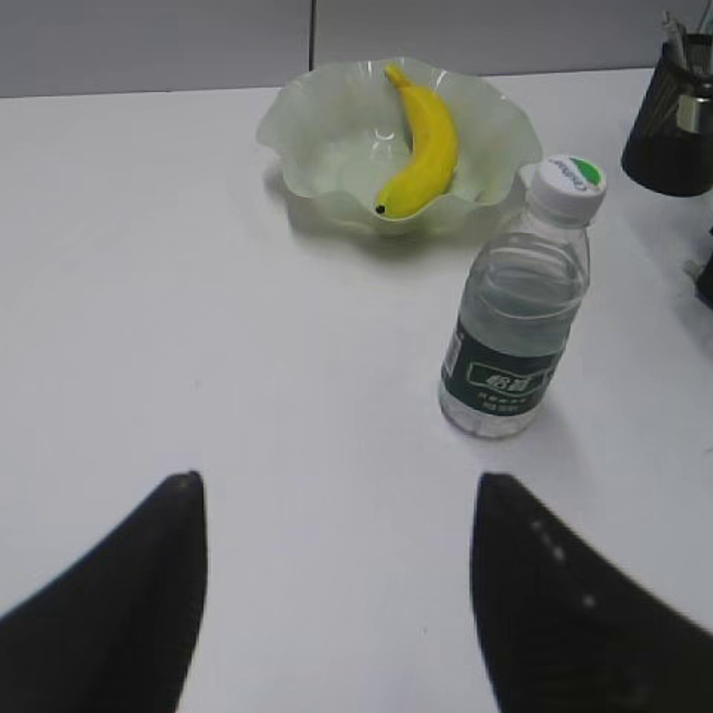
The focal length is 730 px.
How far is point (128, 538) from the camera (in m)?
0.094
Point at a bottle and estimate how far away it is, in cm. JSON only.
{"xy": [526, 282], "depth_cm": 34.5}
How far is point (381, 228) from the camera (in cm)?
51.9
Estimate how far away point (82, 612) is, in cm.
7.8
